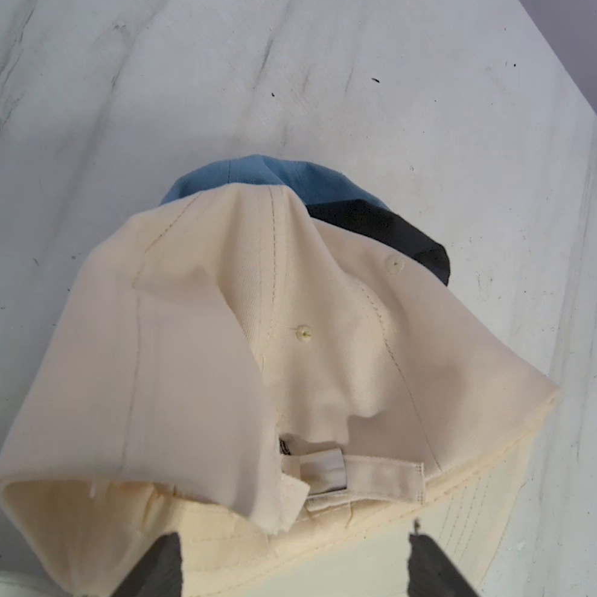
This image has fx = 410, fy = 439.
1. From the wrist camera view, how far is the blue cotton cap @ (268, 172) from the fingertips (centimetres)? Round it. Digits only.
22
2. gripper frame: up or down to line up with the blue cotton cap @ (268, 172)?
up
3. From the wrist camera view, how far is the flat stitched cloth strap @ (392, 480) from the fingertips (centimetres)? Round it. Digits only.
10
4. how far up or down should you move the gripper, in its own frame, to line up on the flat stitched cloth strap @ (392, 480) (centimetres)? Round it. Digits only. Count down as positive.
5
